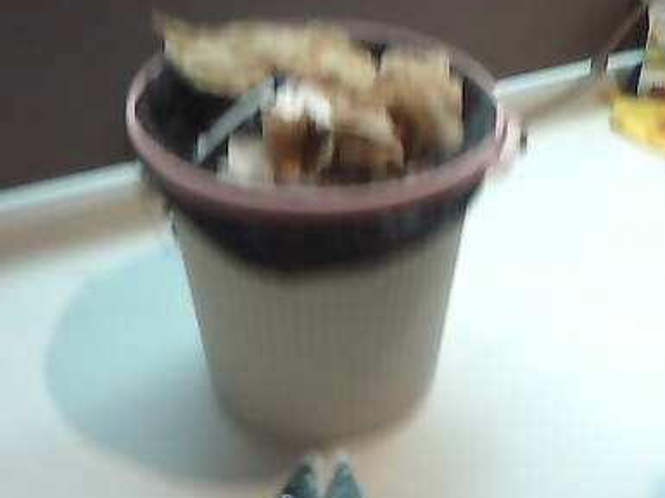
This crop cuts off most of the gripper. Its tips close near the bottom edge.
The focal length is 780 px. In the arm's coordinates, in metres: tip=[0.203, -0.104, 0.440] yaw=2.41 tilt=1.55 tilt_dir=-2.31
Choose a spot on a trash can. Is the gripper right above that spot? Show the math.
Trash can: at (318, 265)
Spot straight below the gripper: below the image
Offset right in the image ≈ -0.033 m
Offset up in the image ≈ 0.308 m
Image right, in the arm's axes = (cos(yaw), sin(yaw)) = (cos(2.41), sin(2.41)) = (-0.744, 0.668)
Image up, in the arm's axes = (-sin(yaw), cos(yaw)) = (-0.668, -0.744)
Move = offset right × image right + offset up × image up = -0.033 × (-0.744, 0.668) + 0.308 × (-0.668, -0.744) = (-0.181, -0.251) m
New position = tip + move = (0.203, -0.104) + (-0.181, -0.251) = (0.022, -0.355) m
Distance to move = √((-0.181)² + (-0.251)²) = 0.309 m
Lined up (within 0.02 m)? 0.309 ≥ 0.02, so no
